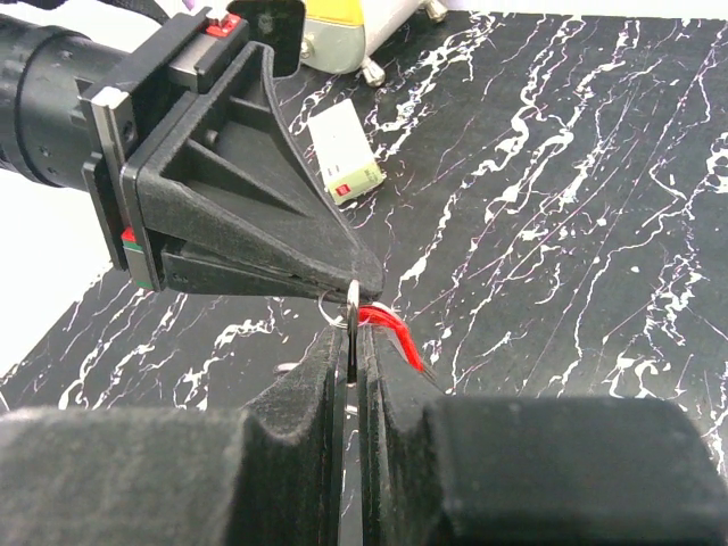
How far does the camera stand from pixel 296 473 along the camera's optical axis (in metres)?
0.05

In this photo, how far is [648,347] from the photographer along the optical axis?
11.79 inches

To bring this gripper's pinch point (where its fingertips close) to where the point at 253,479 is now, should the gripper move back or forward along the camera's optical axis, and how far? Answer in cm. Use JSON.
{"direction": "back", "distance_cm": 11.1}

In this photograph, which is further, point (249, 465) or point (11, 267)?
point (11, 267)

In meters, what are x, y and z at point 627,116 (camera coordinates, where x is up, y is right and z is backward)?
(0.145, 0.237, -0.400)

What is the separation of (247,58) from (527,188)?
29.3 cm

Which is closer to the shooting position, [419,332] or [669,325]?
[669,325]

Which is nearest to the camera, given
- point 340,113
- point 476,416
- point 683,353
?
point 476,416

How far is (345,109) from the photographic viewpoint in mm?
491

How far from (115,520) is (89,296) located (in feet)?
2.01

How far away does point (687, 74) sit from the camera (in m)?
0.40

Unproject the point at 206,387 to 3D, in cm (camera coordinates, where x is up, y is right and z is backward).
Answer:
(-10.2, -14.7, -41.3)

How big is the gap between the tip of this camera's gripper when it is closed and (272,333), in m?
0.28

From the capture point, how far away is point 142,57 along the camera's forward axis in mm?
144

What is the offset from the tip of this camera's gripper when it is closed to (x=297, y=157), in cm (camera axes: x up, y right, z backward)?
(6.2, -1.7, -1.8)

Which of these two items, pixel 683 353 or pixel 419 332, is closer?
pixel 683 353

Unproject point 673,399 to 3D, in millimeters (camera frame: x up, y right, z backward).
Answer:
(-77, 195, -279)

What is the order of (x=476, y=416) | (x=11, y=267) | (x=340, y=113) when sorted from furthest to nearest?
(x=11, y=267) > (x=340, y=113) > (x=476, y=416)

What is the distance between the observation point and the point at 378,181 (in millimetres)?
459

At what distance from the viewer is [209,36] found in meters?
0.17

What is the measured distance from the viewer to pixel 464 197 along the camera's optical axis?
41.9cm

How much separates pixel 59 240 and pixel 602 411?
66.4 centimetres

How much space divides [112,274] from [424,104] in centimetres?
43.0

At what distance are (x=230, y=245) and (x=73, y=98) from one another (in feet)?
0.25

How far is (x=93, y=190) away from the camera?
0.13 meters

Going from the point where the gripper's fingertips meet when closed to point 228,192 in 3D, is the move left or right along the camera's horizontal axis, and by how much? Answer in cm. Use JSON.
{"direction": "left", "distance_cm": 3.8}

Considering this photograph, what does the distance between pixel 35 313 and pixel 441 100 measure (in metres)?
0.57
